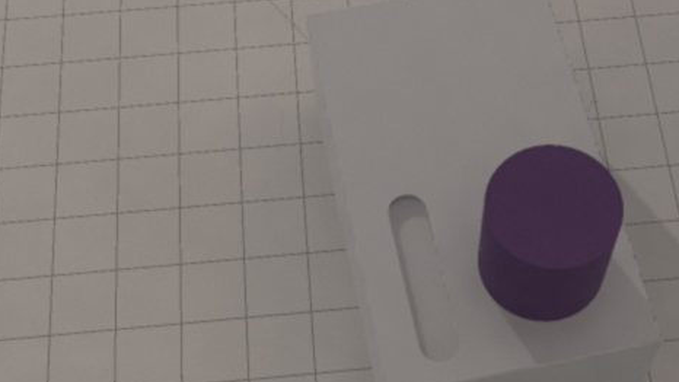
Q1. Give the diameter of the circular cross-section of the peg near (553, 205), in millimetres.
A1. Approx. 35 millimeters.

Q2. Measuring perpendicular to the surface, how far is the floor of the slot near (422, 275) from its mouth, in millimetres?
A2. Approx. 3 millimeters.

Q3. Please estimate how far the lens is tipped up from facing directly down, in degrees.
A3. Approx. 28 deg.

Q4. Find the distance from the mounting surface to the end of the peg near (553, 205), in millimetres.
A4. Approx. 35 millimeters.

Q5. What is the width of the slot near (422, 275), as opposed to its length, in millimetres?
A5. Approx. 11 millimeters.

